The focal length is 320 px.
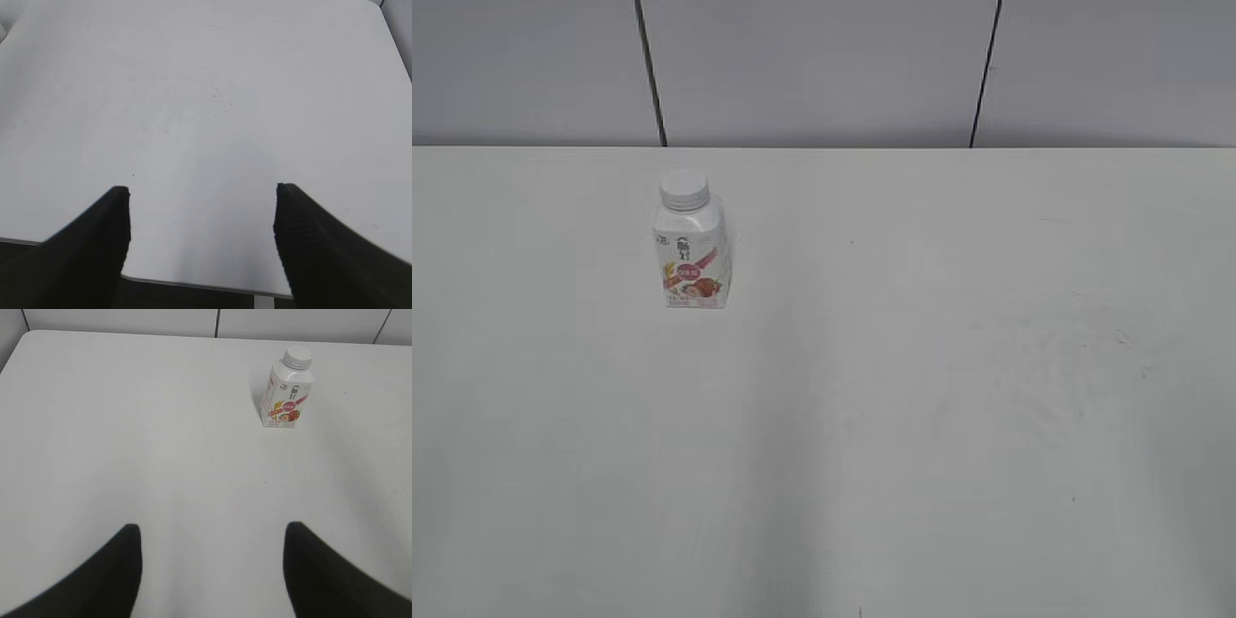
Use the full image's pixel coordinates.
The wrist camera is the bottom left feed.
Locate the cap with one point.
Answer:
(298,357)

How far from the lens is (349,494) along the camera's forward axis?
0.390 m

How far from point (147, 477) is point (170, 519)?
67 millimetres

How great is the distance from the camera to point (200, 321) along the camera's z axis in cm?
64.3

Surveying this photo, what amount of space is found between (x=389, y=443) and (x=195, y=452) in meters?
0.272

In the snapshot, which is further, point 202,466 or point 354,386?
point 354,386

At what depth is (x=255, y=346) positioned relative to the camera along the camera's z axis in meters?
0.610

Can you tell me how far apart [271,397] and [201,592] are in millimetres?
262

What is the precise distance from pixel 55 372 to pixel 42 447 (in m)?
0.170

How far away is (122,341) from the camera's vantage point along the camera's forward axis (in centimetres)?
60.5

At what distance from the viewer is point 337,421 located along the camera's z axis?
47.7 cm

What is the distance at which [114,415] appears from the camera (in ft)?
1.538

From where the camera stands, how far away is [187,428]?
45.7cm

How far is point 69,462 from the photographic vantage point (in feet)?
1.336

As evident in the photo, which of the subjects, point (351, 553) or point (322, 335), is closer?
point (351, 553)

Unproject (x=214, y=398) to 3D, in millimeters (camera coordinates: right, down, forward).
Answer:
(14, -86, 502)

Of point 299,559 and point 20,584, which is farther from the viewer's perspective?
point 20,584

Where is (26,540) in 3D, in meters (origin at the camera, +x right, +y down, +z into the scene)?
(-0.189, 0.092, 0.337)
